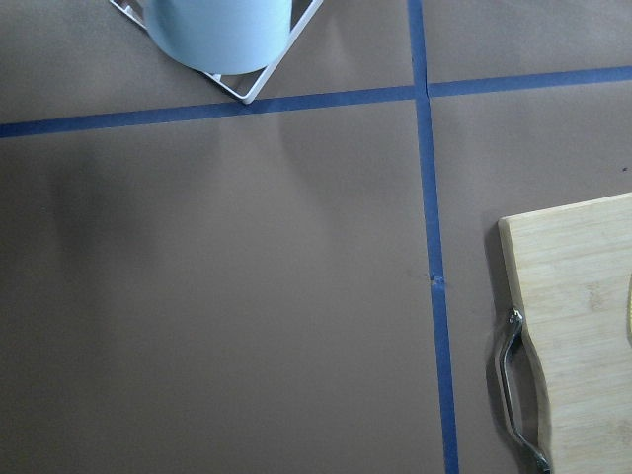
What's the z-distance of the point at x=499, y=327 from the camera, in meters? It's about 0.313 m away.
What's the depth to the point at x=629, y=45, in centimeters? 31.2 cm or so.
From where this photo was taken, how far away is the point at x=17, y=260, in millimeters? That's 314 mm.
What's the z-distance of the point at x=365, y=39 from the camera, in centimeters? The depth is 31.4 cm.
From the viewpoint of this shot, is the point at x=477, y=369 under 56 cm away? yes
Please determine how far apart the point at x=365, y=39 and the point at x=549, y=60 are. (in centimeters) Somewhere around 12.6 cm.
